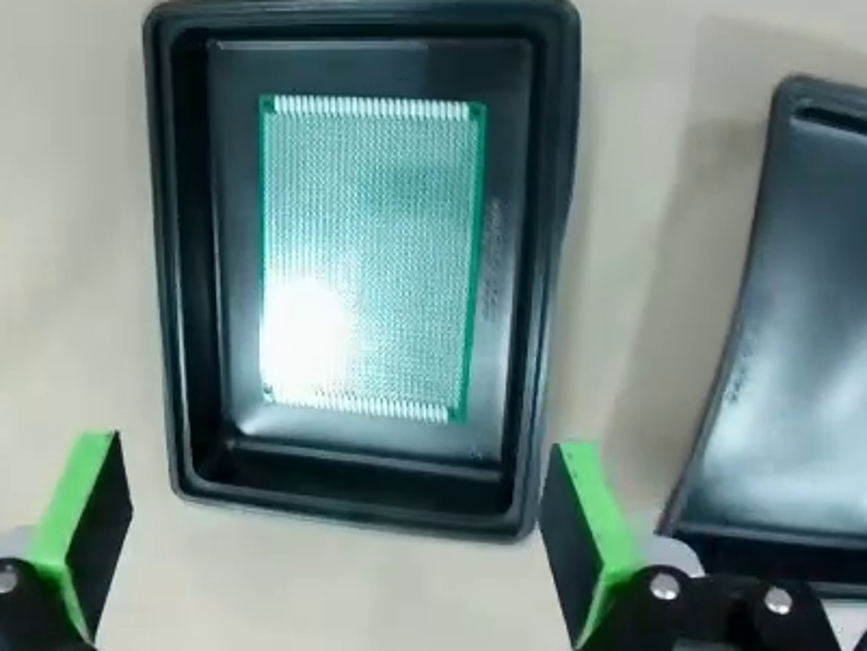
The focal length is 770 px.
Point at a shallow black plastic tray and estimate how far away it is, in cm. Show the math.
Location: (494, 50)
Endpoints: (158, 266), (556, 266)
Size in pixels = 556 − 158 = 398 px
Actual size ≈ 13.3 cm
Distance = focal length × actual size / size in pixels = 770 × 13.3 / 398 = 25.7 cm
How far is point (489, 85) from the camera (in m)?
0.252
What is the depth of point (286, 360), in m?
0.297
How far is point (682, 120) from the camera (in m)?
0.239
